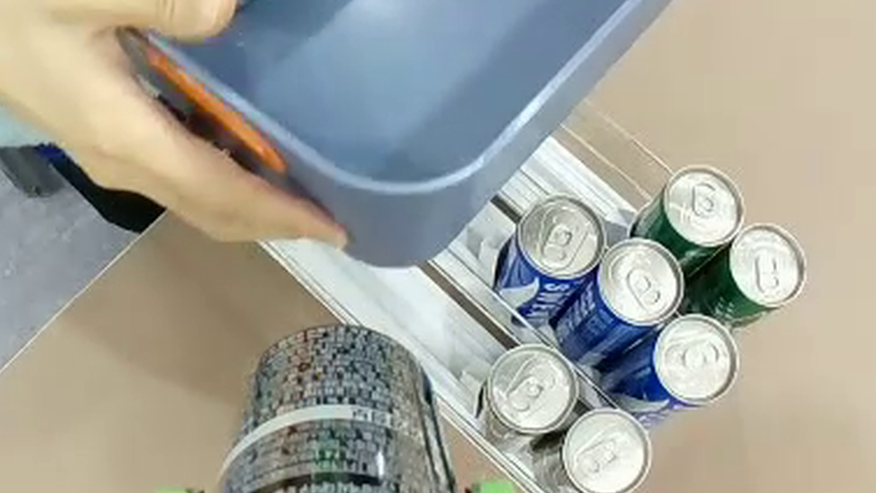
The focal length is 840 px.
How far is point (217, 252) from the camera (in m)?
0.629
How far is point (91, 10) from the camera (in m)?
0.262
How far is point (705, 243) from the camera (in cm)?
46.6
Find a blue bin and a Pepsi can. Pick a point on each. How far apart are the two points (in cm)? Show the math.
Blue bin: at (389, 84), depth ≈ 38.3 cm
Pepsi can: at (554, 249), depth ≈ 47.2 cm
Offset across the image ≈ 12.6 cm
Depth offset = 47.2 − 38.3 = 8.9 cm
Straight-line distance = √(offset across the image² + depth offset²) = √(12.6² + 8.9²) = 15.4 cm
